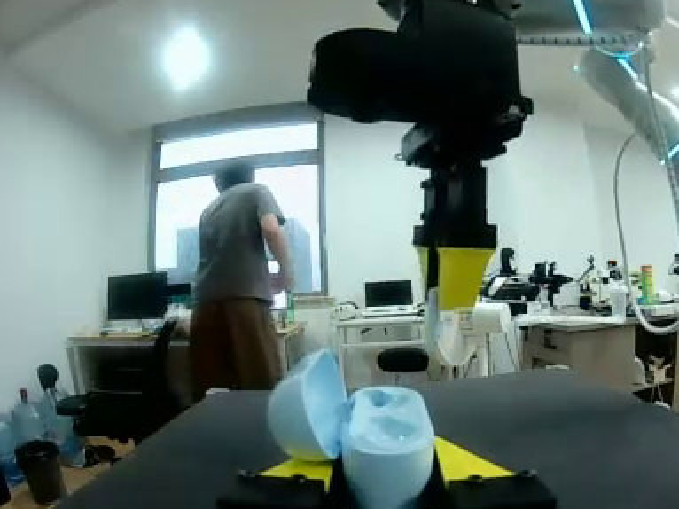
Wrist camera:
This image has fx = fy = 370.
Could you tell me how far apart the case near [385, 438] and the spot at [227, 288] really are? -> 1.38 m
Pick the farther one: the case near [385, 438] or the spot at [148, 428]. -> the spot at [148, 428]
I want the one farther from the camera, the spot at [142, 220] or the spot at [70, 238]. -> the spot at [142, 220]
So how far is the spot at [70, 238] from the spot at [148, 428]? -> 1.64 m
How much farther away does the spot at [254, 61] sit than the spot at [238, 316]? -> 0.90 m
